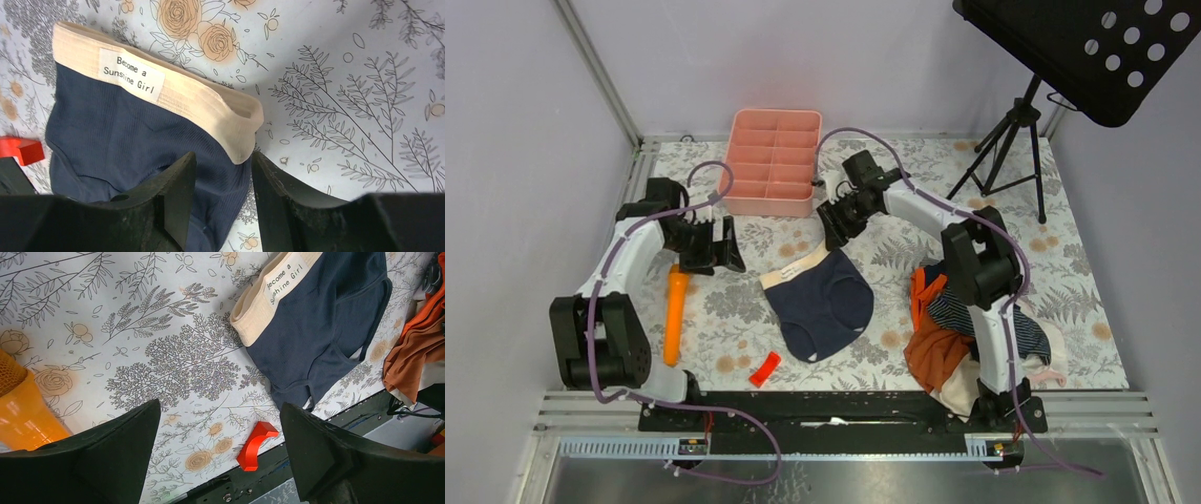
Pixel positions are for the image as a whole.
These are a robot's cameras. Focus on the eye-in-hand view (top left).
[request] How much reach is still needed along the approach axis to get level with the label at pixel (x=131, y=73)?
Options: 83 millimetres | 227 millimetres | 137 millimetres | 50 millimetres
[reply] 83 millimetres
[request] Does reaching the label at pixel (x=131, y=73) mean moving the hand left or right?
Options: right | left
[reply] left
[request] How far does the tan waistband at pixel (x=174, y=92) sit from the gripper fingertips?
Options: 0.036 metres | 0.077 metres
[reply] 0.077 metres
